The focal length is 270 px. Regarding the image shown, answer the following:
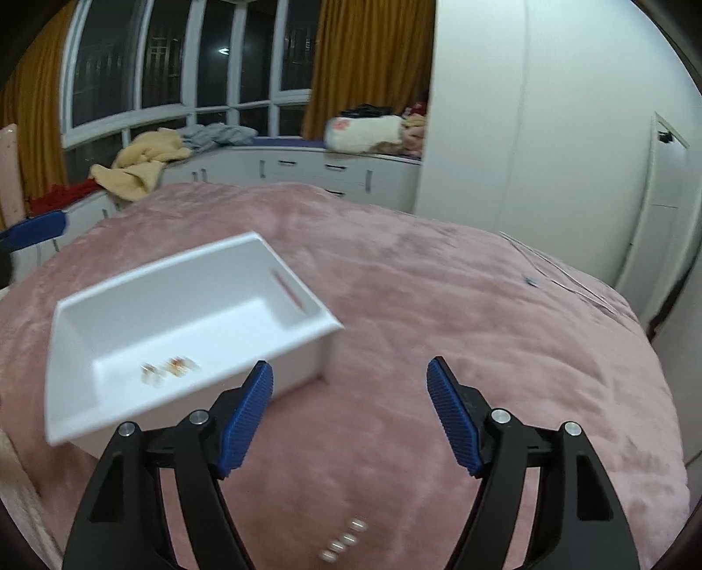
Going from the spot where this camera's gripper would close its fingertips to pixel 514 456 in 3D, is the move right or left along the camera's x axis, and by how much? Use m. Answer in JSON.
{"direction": "right", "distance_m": 0.043}

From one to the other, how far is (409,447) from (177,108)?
2680 millimetres

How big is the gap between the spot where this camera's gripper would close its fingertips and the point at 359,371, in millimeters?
186

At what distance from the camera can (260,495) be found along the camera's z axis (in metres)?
0.179

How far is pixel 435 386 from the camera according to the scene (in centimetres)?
10.0

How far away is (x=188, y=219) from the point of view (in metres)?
0.587

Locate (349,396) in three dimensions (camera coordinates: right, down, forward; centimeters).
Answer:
(-0.1, 11.4, 27.7)

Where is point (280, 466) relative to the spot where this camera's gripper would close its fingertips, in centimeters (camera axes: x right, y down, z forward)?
(-6.7, 12.6, 7.7)

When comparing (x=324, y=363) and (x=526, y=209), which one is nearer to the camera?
(x=324, y=363)

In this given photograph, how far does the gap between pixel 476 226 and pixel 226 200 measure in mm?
1035

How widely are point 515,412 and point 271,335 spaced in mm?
321

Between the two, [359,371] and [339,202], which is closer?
[359,371]

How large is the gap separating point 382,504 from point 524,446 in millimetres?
199

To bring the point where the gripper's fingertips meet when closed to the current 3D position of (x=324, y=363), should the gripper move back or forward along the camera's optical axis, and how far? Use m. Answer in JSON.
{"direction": "forward", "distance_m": 0.149}

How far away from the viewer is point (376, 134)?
51.66 inches

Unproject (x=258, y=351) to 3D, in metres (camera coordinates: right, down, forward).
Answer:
(-0.071, 0.046, 0.195)

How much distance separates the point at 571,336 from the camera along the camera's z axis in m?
0.346

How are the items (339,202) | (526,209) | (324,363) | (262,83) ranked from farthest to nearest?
(262,83)
(526,209)
(339,202)
(324,363)

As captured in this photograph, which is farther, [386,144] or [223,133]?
[223,133]

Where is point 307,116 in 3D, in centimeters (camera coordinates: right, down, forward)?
(-35.0, -141.6, 182.7)

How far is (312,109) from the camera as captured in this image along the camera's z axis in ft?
5.866

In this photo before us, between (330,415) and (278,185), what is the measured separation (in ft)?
1.994

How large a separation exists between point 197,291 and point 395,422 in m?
0.282

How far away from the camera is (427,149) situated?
101.3 centimetres

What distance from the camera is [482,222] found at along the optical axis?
110.2 cm

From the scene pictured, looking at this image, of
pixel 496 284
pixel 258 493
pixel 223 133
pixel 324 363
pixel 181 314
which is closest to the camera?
pixel 258 493

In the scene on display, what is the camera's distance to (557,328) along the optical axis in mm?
361
